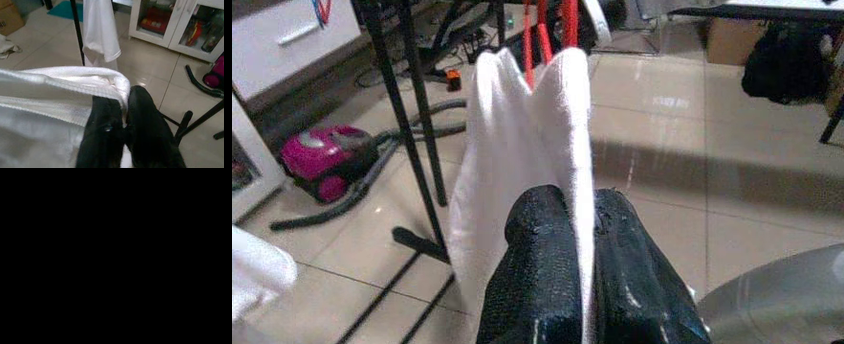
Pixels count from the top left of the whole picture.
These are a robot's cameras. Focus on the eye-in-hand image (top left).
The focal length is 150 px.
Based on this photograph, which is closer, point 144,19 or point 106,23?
point 106,23

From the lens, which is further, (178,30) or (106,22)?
(178,30)

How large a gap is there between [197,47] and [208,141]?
0.67m

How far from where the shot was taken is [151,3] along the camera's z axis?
1033mm

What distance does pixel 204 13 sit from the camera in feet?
3.07

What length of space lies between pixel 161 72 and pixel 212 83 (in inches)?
13.02

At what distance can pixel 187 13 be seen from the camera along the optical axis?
92.8 centimetres

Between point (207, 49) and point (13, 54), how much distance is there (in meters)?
1.48

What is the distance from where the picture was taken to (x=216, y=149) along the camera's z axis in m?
0.81

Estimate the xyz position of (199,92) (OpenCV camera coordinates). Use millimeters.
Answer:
(586, 55, 997)

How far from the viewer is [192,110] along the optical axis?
2.997 ft

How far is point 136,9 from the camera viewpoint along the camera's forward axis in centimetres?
106.3

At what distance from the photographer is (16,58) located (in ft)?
3.73

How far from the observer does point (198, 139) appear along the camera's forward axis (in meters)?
0.83

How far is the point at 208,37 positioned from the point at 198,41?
0.08 m

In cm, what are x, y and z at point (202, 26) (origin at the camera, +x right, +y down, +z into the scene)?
(61.7, -38.7, 100.2)
